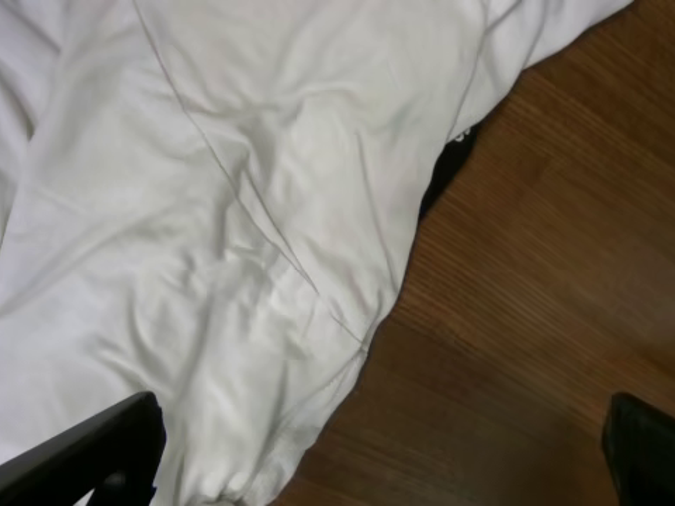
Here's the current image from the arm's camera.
Operator: Advance the TCP 18 centimetres along its approach direction: would it remain short of the white garment near (191,142)?
Robot: no
Operator: Compute the up-down displacement of the white garment near (191,142) from the gripper's pointing axis in the gripper's own frame. No need to be exact. Write numbers in words.
Robot: up four centimetres
Operator: How far across, left or right, is the white garment near (191,142) from the jaws? No need to be exact. Write numbers in words.
Robot: left seven centimetres
